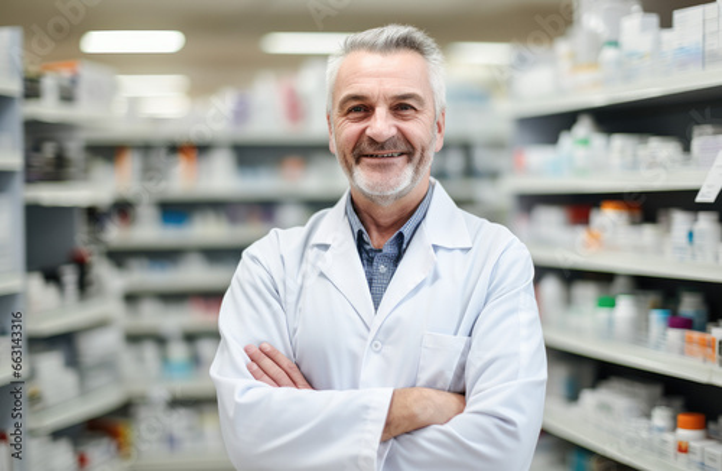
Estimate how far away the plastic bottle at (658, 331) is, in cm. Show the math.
Edges: (660, 308), (652, 348)
Actual size ≈ 15.3 cm
Size in pixels = √((660 - 652)² + (348 - 308)²) = 41 px
Focal length ≈ 700 px
Depth = focal length × actual size / size in pixels = 700 × 15.3 / 41 = 261.2 cm
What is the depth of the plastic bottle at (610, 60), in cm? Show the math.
Edges: (609, 40), (611, 85)
Actual size ≈ 18.7 cm
Size in pixels = √((611 - 609)² + (85 - 40)²) = 45 px
Depth = focal length × actual size / size in pixels = 700 × 18.7 / 45 = 290.9 cm
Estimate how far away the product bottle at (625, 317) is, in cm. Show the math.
Edges: (626, 294), (626, 341)
Actual size ≈ 19.2 cm
Size in pixels = 341 - 294 = 47 px
Depth = focal length × actual size / size in pixels = 700 × 19.2 / 47 = 286.0 cm
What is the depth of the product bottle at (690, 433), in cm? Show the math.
Edges: (687, 412), (686, 464)
Actual size ≈ 18.1 cm
Size in pixels = √((687 - 686)² + (464 - 412)²) = 52 px
Depth = focal length × actual size / size in pixels = 700 × 18.1 / 52 = 243.7 cm
